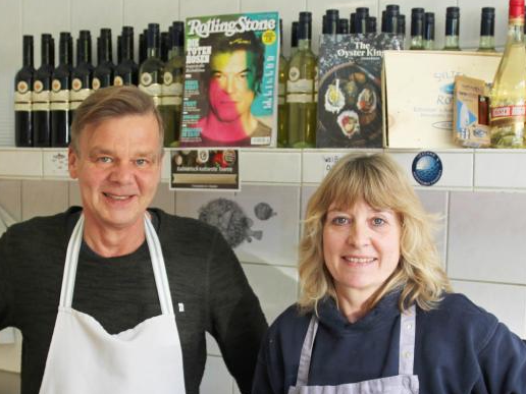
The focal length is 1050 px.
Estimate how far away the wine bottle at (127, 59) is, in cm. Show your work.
Endpoints: (125, 26), (125, 85)
Physical size ≈ 15.0 cm
Size in the image = 85 - 26 = 59 px
Depth = focal length * physical size / size in the image = 1050 * 15.0 / 59 = 266.9 cm
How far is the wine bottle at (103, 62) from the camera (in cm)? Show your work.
Endpoints: (108, 28), (100, 88)
Physical size ≈ 15.5 cm
Size in the image = sqrt((108 - 100)^2 + (88 - 28)^2) = 61 px
Depth = focal length * physical size / size in the image = 1050 * 15.5 / 61 = 266.8 cm
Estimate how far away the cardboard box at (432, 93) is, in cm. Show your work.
Endpoints: (383, 66), (498, 66)
Physical size ≈ 22.2 cm
Size in the image = 498 - 383 = 115 px
Depth = focal length * physical size / size in the image = 1050 * 22.2 / 115 = 202.7 cm
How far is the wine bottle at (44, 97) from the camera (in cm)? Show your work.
Endpoints: (46, 33), (39, 147)
Physical size ≈ 29.1 cm
Size in the image = sqrt((46 - 39)^2 + (147 - 33)^2) = 114 px
Depth = focal length * physical size / size in the image = 1050 * 29.1 / 114 = 268.0 cm
